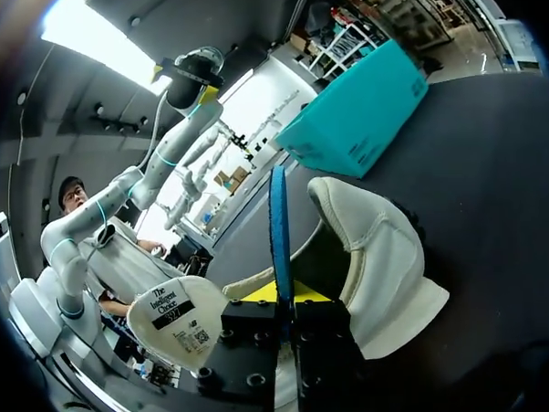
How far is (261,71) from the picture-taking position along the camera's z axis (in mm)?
4103

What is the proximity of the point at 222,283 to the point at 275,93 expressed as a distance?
4.835m

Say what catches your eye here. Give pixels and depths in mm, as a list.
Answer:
- thin blue insole [279, 224]: 85 mm

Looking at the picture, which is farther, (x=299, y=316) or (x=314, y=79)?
(x=314, y=79)

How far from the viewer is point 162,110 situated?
11.546 ft

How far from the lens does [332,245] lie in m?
0.129

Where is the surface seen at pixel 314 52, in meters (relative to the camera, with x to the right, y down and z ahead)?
(0.852, -3.621, 3.376)

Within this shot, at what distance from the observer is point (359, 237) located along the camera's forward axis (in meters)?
0.092

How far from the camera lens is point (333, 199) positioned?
95 millimetres

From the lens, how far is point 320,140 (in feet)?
0.948

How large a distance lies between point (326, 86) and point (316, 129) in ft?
14.917

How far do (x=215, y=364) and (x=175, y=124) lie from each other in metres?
5.303

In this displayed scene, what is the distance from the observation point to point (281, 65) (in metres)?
4.029

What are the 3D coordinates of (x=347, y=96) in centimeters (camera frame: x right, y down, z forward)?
(11.2, -17.4, 25.1)

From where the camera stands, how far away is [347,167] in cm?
29.9

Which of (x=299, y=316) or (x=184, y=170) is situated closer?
(x=299, y=316)

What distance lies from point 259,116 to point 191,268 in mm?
3872

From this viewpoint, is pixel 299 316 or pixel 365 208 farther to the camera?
pixel 365 208
